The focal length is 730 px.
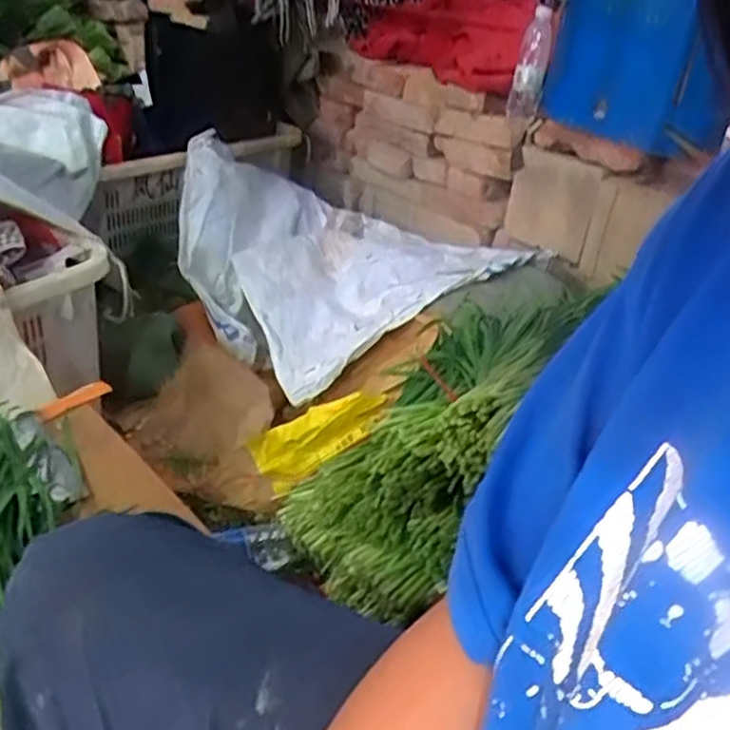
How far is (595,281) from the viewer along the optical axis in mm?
1481

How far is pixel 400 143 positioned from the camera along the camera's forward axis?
5.667 feet

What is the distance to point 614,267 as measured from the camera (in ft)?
4.605

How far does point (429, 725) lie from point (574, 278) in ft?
4.304

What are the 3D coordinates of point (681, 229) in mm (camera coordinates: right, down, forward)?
(104, -45, 242)

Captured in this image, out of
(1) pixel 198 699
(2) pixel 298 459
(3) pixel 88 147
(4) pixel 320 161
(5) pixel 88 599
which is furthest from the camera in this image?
(4) pixel 320 161

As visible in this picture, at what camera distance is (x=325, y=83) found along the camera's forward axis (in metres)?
1.771

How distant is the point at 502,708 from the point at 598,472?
8.5 centimetres

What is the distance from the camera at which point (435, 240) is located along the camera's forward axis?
5.500 ft

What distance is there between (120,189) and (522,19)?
3.305 feet

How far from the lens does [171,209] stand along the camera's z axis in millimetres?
1590

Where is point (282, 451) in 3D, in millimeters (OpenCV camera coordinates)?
(-121, 128, 1078)

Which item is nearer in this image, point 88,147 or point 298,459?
point 298,459

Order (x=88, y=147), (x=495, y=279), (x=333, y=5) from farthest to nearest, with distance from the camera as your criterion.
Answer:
(x=333, y=5), (x=495, y=279), (x=88, y=147)

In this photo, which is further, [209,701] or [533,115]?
[533,115]

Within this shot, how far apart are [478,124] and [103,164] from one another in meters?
0.768

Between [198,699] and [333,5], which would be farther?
[333,5]

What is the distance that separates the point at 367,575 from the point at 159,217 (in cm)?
113.9

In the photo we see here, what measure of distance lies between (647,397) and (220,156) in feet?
4.565

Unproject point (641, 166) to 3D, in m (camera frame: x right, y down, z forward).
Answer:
(0.523, -0.376, 1.390)

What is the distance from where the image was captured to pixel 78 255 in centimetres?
107.9

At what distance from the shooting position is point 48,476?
2.470 feet

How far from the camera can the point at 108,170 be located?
1362 mm
